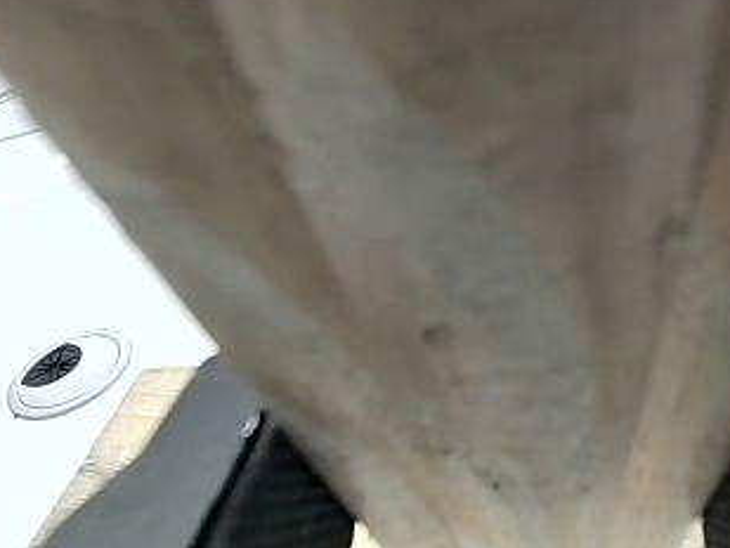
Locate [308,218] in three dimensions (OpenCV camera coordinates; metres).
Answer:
(-0.004, -0.004, 0.049)

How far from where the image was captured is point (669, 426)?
0.059m

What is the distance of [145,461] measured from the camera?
67mm

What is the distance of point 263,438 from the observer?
0.067 meters

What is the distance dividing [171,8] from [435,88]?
1.4cm

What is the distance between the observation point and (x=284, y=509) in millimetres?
68

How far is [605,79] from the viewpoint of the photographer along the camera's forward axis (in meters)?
0.038

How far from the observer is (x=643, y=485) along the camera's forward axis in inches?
2.59

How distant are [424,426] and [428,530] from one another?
0.072 ft

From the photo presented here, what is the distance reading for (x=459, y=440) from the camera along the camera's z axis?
6.1 centimetres

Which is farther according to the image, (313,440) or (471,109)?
(313,440)

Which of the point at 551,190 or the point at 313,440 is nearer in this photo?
the point at 551,190

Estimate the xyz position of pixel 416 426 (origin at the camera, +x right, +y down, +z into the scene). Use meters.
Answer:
(0.004, 0.013, 0.061)

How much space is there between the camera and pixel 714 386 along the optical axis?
5.5 cm

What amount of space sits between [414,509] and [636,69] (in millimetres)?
51

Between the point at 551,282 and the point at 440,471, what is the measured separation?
2.5 cm

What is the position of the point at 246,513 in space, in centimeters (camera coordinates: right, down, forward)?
(-0.9, 2.0, 6.3)

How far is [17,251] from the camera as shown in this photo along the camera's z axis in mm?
410

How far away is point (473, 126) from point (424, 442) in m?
0.032

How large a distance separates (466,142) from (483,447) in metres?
0.030
